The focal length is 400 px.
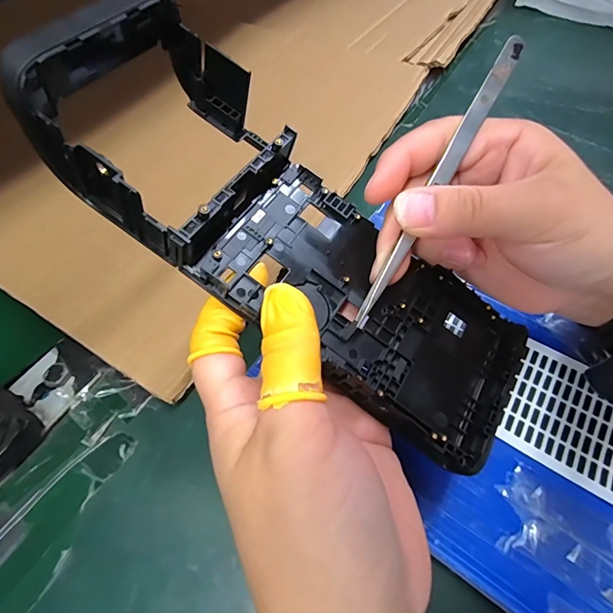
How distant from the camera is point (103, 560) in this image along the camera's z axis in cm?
20.3

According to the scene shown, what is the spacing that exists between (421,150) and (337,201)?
4.7 centimetres

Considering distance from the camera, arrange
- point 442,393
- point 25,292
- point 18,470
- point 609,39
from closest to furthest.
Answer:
point 442,393 < point 18,470 < point 25,292 < point 609,39

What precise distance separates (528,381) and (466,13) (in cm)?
44.5

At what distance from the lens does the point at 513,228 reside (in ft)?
0.467

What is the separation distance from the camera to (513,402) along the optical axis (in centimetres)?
22.0

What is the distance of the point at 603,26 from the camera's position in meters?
0.455

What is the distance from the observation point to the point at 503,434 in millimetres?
213

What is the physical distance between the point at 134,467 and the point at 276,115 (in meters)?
0.311

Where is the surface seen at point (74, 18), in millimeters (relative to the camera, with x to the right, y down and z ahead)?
(-80, -99, 130)

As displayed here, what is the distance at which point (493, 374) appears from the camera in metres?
0.181

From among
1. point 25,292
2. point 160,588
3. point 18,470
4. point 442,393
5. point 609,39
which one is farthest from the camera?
point 609,39

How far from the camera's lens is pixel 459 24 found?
1.412 feet

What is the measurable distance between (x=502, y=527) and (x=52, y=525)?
221 mm

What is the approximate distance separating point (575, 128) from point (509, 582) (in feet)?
1.202

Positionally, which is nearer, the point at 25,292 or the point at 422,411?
the point at 422,411

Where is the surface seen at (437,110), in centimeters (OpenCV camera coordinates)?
(12.8, -19.1, 37.4)

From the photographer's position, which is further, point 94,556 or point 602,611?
point 94,556

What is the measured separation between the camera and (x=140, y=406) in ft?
0.784

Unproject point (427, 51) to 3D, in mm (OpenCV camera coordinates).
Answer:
(128, -270, 402)

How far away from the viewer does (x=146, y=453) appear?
0.227 meters

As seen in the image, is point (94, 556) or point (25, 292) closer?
point (94, 556)
